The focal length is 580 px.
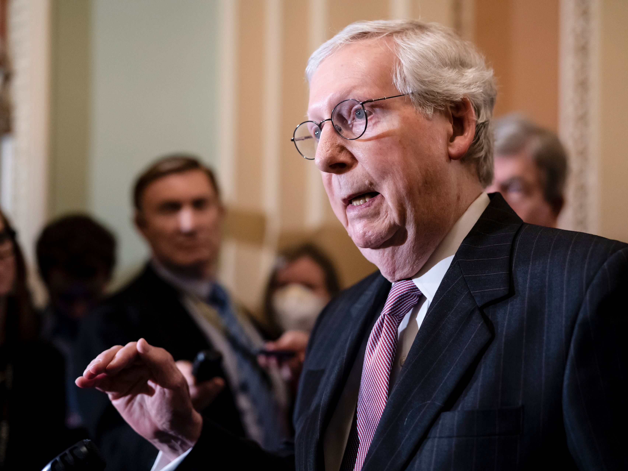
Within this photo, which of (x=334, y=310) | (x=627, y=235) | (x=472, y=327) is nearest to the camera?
(x=472, y=327)

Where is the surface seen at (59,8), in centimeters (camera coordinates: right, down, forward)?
(-144, -128, 333)

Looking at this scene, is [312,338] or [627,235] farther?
[627,235]

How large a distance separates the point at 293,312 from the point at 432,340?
214 centimetres

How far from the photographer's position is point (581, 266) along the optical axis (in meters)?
0.95

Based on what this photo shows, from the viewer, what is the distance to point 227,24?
11.5 feet

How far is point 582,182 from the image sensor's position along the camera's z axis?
305cm

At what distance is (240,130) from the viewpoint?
3.53m

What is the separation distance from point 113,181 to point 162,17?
1.05 metres

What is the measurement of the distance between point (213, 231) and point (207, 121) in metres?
1.03

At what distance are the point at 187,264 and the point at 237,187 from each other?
0.91 metres

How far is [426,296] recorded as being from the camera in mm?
1196

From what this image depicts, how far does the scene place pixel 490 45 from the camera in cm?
324

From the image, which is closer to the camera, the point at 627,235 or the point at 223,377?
the point at 223,377

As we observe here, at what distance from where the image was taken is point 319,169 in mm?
1224

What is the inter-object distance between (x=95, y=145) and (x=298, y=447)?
265 cm

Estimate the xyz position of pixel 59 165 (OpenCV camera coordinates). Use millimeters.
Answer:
(-1437, -393, 3324)

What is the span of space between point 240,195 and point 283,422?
147 cm

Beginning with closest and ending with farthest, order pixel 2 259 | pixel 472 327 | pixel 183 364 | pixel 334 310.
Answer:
pixel 472 327 < pixel 334 310 < pixel 183 364 < pixel 2 259

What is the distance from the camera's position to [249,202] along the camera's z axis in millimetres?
3515

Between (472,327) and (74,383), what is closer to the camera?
(472,327)

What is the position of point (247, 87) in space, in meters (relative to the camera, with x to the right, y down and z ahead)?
(-0.40, -0.89, 3.54)

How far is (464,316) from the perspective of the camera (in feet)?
3.43
